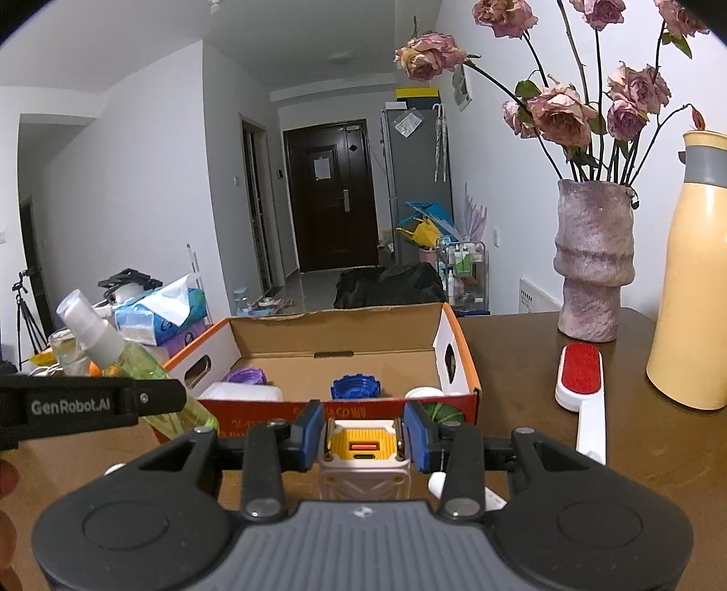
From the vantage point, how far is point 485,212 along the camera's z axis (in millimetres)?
1860

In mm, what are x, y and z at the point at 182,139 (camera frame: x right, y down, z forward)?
(-1538, -1591, 2226)

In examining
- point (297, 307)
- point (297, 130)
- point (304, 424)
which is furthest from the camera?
point (297, 130)

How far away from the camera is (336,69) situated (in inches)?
131.48

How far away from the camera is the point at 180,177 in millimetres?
2344

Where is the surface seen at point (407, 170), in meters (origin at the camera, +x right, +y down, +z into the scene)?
(0.373, -1.388, 2.732)

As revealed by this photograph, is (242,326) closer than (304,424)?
No

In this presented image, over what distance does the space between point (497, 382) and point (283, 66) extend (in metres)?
4.244

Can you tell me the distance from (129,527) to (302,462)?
5.7 cm

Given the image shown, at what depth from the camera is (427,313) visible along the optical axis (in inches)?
18.12

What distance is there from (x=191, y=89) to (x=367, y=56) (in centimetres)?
212.5

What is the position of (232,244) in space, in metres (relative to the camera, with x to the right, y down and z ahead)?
(-1.208, -0.763, 2.864)

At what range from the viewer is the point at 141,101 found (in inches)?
80.61

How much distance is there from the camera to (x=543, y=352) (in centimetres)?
43.6

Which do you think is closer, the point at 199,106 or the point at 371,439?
the point at 371,439

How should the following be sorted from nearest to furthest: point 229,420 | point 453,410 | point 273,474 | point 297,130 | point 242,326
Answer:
1. point 273,474
2. point 453,410
3. point 229,420
4. point 242,326
5. point 297,130

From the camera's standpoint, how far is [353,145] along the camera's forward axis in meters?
4.187

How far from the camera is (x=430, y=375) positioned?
420mm

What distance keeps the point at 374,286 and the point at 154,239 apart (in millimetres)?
2224

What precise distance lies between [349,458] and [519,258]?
153.1 cm

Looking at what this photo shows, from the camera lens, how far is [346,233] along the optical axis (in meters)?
4.662

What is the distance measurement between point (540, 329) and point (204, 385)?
20.38 inches

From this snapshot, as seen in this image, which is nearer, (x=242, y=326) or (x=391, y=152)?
(x=242, y=326)
